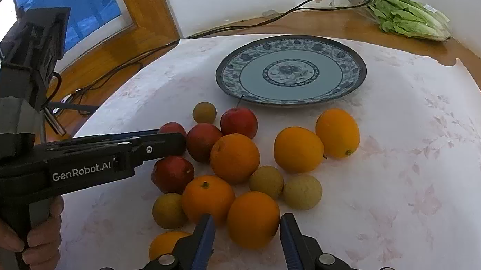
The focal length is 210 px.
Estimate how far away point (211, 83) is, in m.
0.26
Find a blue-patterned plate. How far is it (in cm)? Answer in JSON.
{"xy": [296, 69], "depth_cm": 23.6}
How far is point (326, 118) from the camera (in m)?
0.15
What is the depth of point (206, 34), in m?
0.42
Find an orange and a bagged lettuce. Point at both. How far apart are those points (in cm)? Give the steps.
Orange: pixel (254, 214), depth ≈ 11.4 cm
Bagged lettuce: pixel (396, 14), depth ≈ 28.0 cm
Difference in the image plane ≈ 46.6 cm
Depth difference = 28.0 - 11.4 = 16.6 cm
Straight-line distance = √(difference in the image plane² + depth difference²) = √(46.6² + 16.6²) = 49.5 cm
